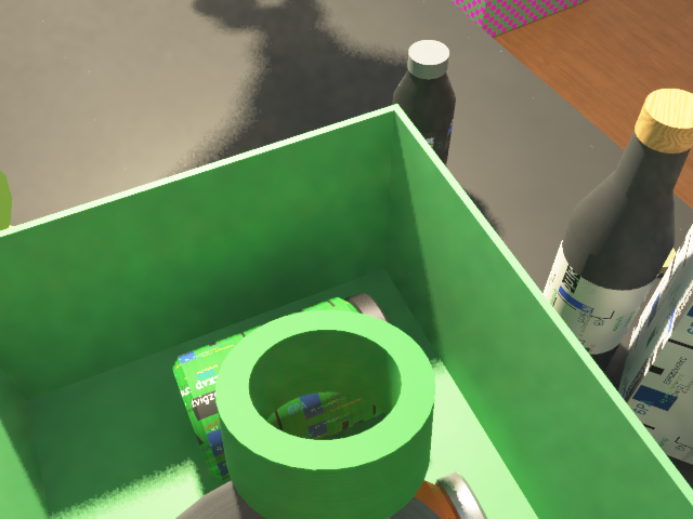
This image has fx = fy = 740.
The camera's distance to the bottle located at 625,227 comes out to 0.424 m.
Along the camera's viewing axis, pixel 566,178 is 0.669 m out.
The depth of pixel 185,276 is 0.505 m.
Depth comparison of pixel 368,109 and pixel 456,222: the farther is pixel 368,109.
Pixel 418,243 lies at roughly 0.514 m from the camera.
